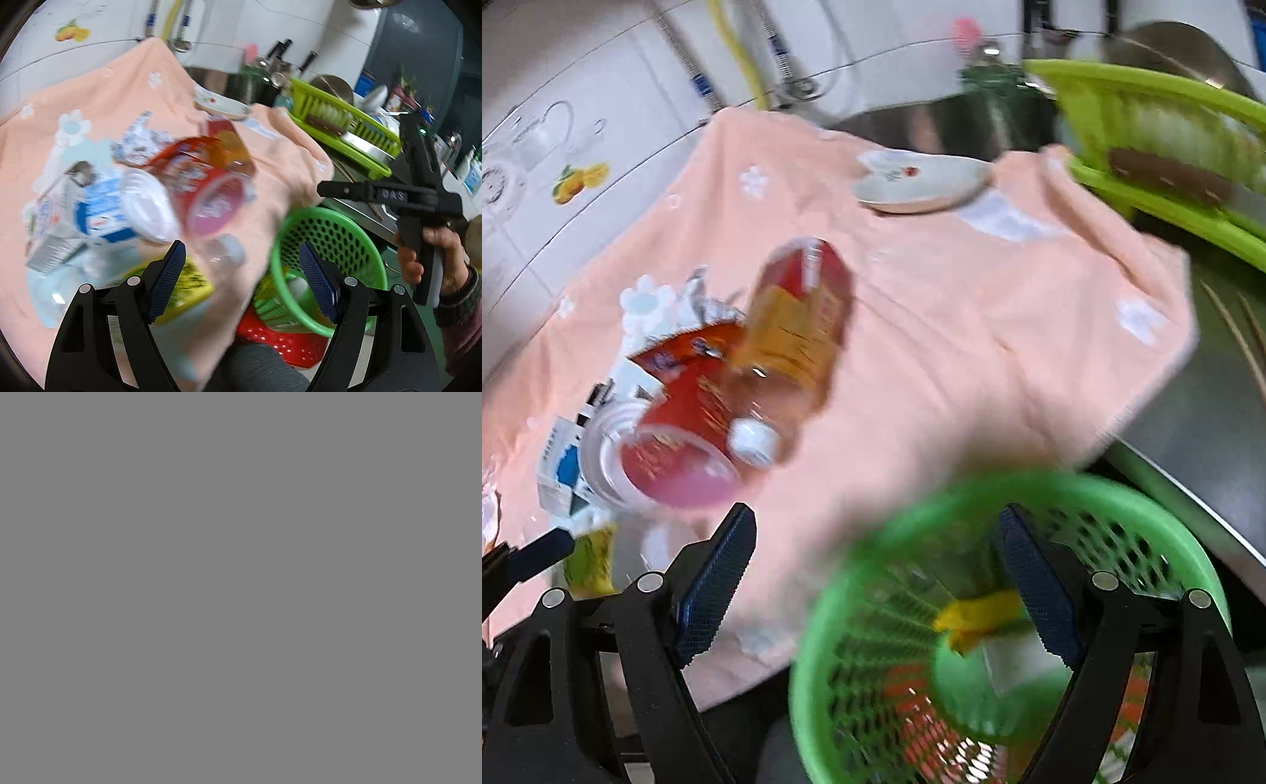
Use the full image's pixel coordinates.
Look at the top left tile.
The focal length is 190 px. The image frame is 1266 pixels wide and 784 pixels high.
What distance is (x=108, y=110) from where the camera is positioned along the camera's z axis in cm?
33.5

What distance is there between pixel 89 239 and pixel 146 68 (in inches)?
17.74

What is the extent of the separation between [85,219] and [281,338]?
489mm

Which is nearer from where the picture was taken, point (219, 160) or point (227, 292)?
point (227, 292)

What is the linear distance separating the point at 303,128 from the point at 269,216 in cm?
35.9

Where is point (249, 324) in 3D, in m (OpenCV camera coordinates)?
(0.016, 0.323, 0.385)

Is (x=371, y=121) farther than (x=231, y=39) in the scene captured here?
No

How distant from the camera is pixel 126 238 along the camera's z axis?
164mm

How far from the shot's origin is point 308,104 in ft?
1.533

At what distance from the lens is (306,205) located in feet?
1.237

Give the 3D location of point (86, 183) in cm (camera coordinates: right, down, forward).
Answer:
(-19.0, -1.5, 16.6)

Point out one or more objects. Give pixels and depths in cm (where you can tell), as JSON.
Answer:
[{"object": "green perforated bin", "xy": [337, 229], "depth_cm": 38.5}, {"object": "red-labelled clear cup", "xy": [211, 202]}, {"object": "peach towel", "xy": [99, 99], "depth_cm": 30.7}, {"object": "blue-and-white carton", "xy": [99, 208], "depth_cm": 15.8}, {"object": "yellow pack", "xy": [193, 281], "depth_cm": 13.7}, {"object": "red stool", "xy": [280, 338], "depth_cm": 36.8}]

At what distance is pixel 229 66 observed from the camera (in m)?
0.581

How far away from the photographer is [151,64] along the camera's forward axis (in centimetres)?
35.9

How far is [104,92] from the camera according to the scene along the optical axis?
311 mm

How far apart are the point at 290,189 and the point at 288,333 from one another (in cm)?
37.7

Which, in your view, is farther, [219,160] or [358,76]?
[358,76]

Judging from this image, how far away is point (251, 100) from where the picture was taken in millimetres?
649
